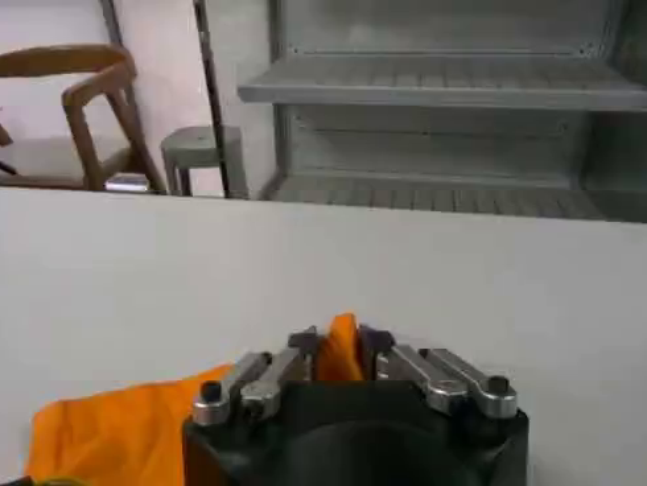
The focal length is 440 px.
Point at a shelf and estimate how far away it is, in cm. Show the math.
Position in the image: (457, 85)
Edges: (255, 76), (639, 85)
Apparent size = √((639 − 255)² + (85 − 76)²) = 384 px
Actual size ≈ 86.7 cm
Depth = focal length × actual size / apparent size = 440 × 86.7 / 384 = 99.3 cm
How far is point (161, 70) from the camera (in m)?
1.651
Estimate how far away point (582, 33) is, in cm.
112.3
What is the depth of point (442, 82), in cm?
97.4
